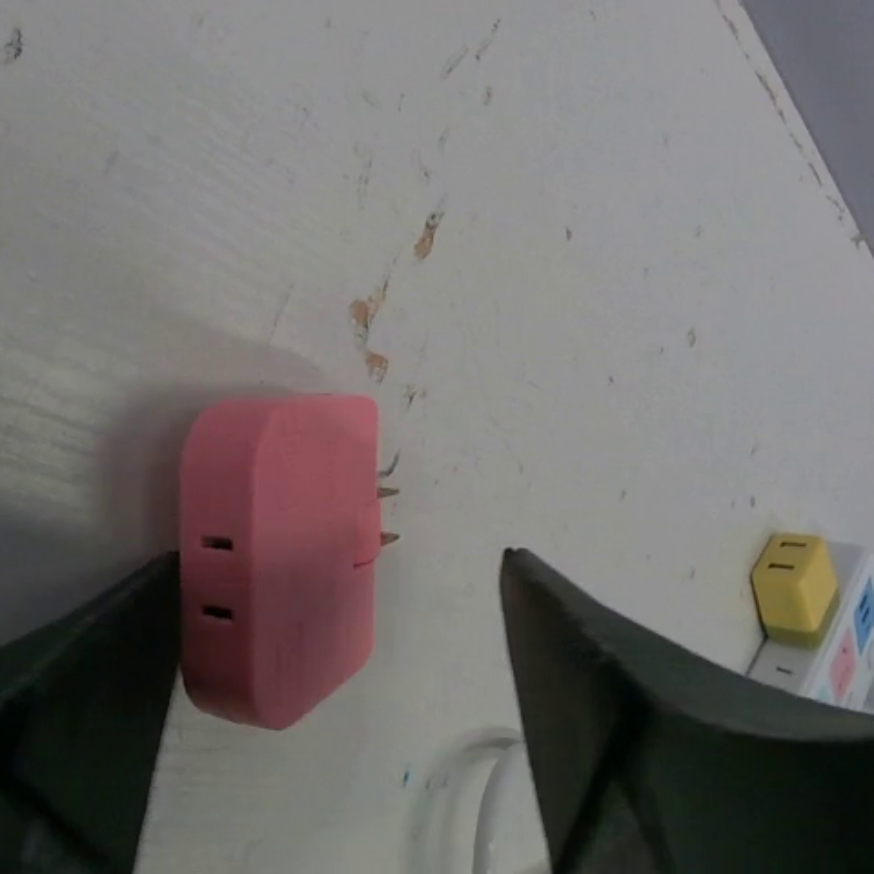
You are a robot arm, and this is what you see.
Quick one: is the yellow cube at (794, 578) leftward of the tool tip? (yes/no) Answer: No
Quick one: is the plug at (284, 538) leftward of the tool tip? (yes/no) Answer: Yes
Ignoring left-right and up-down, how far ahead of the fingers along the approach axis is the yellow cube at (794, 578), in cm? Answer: 10.1 centimetres
